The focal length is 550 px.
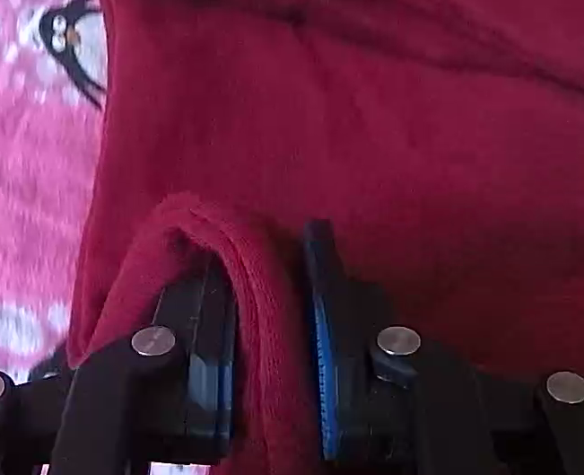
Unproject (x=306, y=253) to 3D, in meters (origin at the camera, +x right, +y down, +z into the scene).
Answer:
(0.003, 0.003, 0.109)

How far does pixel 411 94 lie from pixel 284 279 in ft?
0.635

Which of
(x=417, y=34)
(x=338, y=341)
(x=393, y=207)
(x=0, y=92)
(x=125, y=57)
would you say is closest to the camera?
(x=338, y=341)

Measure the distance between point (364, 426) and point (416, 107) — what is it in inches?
8.46

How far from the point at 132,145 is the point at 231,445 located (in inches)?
5.23

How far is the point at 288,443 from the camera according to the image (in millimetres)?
82

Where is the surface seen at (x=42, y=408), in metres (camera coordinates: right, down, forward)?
(-0.037, 0.028, 0.077)

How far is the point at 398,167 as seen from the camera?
9.70 inches

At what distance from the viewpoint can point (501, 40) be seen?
11.19 inches

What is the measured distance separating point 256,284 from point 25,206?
11.6cm

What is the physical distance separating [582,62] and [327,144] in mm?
200

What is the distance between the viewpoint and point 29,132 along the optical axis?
18.0 cm

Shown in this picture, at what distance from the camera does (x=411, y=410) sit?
0.249 ft

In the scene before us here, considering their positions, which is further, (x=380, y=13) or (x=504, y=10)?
(x=504, y=10)

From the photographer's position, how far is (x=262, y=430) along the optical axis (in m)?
0.084

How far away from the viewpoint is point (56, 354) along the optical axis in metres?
0.170

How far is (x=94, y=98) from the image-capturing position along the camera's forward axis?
197 millimetres

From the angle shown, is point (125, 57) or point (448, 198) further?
point (448, 198)

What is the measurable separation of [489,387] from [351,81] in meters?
0.193

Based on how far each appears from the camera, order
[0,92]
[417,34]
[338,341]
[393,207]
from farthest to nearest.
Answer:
[417,34] > [393,207] > [0,92] > [338,341]

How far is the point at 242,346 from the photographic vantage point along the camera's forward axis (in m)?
0.093

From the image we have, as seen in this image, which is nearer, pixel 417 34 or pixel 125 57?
pixel 125 57

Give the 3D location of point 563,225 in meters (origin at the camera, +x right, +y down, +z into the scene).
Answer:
(0.148, 0.000, 0.278)
